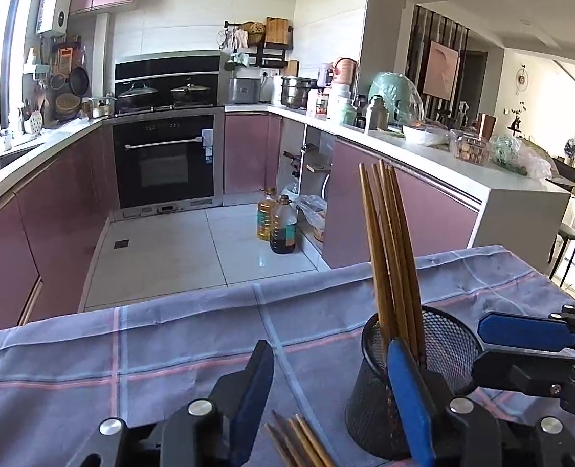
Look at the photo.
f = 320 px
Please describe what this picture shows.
The picture shows gripper fingers above a table with a striped blue-grey cloth and a black holder containing wooden sticks, with a kitchen of purple cabinets in the background.
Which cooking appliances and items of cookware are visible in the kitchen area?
An oven, pots and pans
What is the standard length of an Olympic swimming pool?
50 metres
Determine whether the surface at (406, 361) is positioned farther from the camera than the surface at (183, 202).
No.
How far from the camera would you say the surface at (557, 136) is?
~391 cm.
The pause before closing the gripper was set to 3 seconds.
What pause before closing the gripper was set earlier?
The pause was set to 3 seconds.
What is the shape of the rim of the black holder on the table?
Round
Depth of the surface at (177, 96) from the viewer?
~213 cm.
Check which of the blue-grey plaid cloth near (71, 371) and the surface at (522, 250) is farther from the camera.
The surface at (522, 250).
